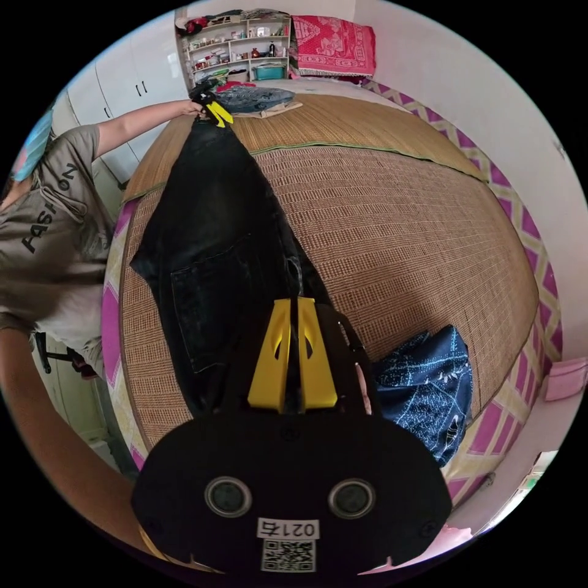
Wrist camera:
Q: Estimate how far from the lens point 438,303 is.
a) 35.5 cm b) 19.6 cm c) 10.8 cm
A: a
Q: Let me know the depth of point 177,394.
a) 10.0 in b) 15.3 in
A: a
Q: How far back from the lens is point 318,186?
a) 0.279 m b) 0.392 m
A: b
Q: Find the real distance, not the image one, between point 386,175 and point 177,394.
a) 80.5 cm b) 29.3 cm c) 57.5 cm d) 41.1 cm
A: a
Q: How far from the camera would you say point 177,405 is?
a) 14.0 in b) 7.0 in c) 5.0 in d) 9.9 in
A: d
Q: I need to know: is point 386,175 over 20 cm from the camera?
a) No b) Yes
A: b
